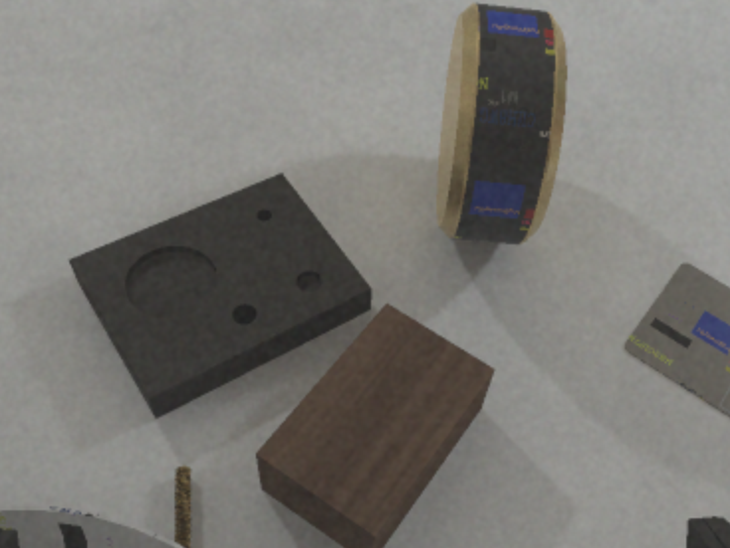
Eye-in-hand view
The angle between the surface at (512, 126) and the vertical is 45 deg.
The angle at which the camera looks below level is 54 deg.
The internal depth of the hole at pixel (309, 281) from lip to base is 3 millimetres.
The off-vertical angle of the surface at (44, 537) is 8 deg.
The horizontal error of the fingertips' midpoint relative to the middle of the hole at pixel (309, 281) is 132 millimetres.
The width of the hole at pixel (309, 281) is 9 millimetres.
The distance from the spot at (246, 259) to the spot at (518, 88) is 113 millimetres.
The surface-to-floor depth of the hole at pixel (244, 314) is 11 millimetres.
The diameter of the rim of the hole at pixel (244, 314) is 8 millimetres.
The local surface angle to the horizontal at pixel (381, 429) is 0 deg.
